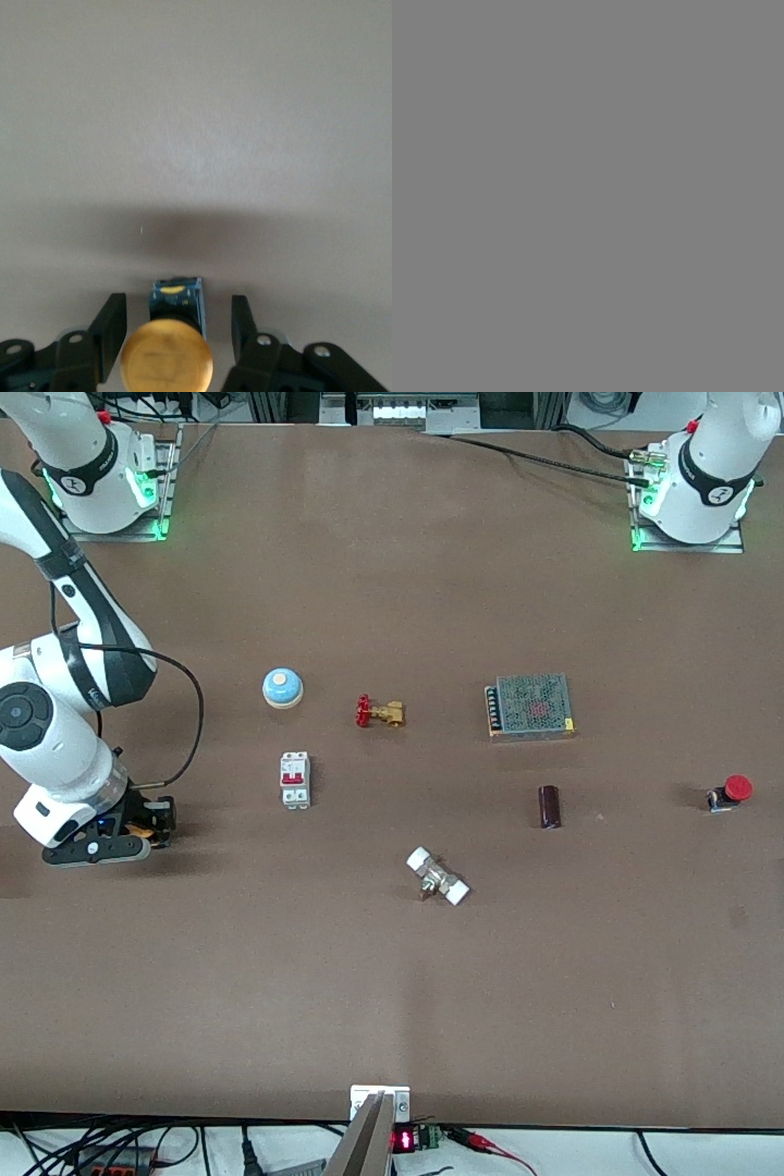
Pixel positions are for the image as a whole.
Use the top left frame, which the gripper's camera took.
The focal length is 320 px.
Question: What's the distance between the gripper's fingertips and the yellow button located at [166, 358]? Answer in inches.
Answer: 1.6 in

